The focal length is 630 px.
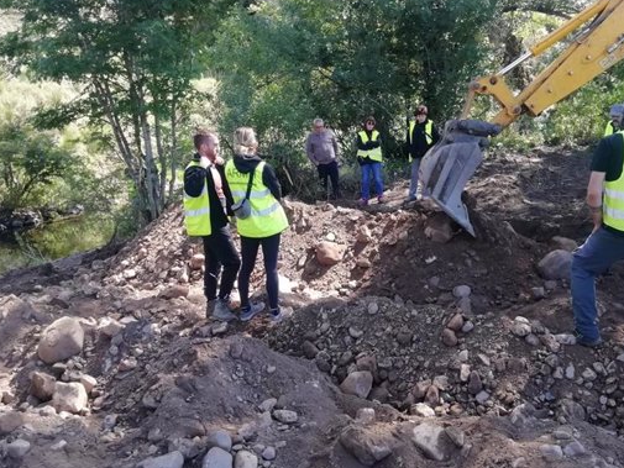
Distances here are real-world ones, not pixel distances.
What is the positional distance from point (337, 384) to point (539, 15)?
1281 centimetres

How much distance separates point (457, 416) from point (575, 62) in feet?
11.5

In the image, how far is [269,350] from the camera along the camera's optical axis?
4.71 meters

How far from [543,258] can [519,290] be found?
1.57 ft

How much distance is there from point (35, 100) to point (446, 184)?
15582 mm

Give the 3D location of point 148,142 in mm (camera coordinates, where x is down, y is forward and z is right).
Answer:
(-1454, 10244, -2585)

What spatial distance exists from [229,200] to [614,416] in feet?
11.3

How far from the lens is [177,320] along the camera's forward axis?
5.83 metres

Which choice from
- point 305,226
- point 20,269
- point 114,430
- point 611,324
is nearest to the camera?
point 114,430

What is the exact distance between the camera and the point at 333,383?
15.0 feet

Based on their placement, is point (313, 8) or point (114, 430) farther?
point (313, 8)

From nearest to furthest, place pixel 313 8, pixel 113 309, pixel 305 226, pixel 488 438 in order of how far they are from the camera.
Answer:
pixel 488 438 < pixel 113 309 < pixel 305 226 < pixel 313 8

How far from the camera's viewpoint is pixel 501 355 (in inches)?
175

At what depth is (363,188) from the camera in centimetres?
967

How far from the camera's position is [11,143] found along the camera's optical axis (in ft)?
47.6

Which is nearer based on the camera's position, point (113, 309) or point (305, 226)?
point (113, 309)

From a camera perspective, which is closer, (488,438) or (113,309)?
(488,438)

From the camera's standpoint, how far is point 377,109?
1288 cm

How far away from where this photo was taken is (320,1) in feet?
41.3

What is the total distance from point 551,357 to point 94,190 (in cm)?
1109

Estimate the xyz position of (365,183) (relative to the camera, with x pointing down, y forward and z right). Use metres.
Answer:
(-0.77, 9.62, 0.82)

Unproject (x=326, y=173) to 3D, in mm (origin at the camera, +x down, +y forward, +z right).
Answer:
(-996, 10422, 251)

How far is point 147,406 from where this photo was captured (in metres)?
4.17
